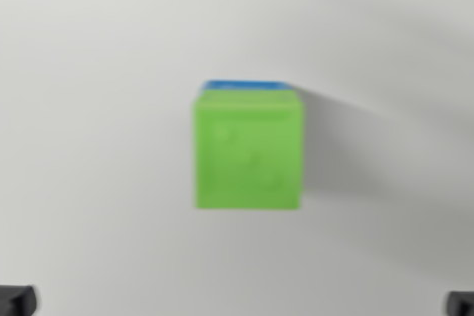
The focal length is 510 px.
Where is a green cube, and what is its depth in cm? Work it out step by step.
Position in the image: (249, 123)
Opposite edges: (195, 144), (303, 146)
Apparent size = √((303 − 195)² + (146 − 144)²) = 108 px
Actual size ≈ 5.2 cm
Depth = focal length × actual size / apparent size = 510 × 5.2 / 108 = 24.6 cm
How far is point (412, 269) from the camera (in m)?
0.379
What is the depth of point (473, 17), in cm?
33.0
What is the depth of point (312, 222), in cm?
36.8
